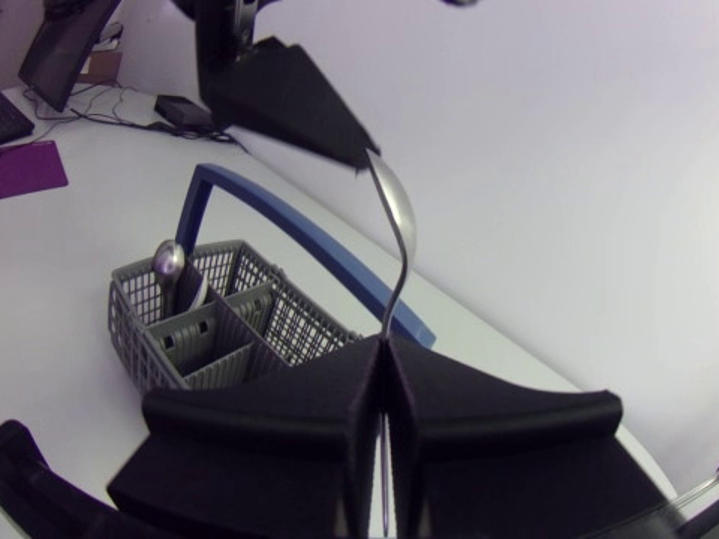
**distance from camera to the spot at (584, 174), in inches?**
20.2 inches

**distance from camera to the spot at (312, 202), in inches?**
31.6 inches

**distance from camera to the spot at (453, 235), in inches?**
26.9 inches

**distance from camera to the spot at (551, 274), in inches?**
23.3 inches

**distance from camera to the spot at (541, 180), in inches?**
22.1 inches

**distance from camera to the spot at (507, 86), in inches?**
21.3 inches

